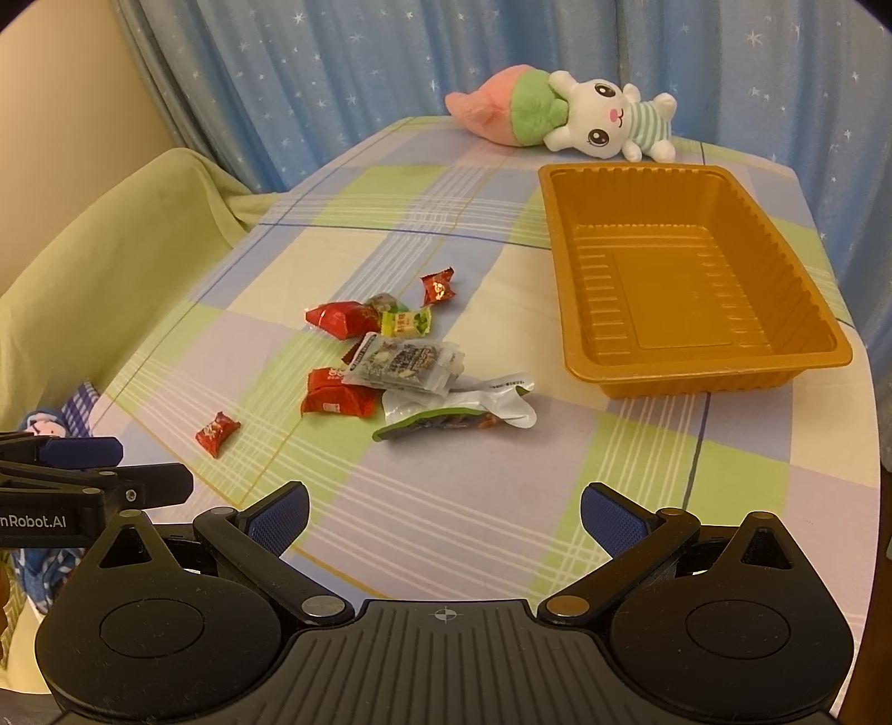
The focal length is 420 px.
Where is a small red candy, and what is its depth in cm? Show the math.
Pixel: (326, 391)
Endpoints: (307, 390), (379, 394)
Size in the image = √((379 − 307)² + (394 − 390)²) = 72 px
Physical size ≈ 5.7 cm
Depth = focal length × physical size ÷ size in the image = 420 × 5.7 ÷ 72 = 33.2 cm
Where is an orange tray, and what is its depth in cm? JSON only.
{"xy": [683, 290], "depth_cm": 32.5}
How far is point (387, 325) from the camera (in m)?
0.365
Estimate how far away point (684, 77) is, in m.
0.511
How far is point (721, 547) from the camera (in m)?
0.073
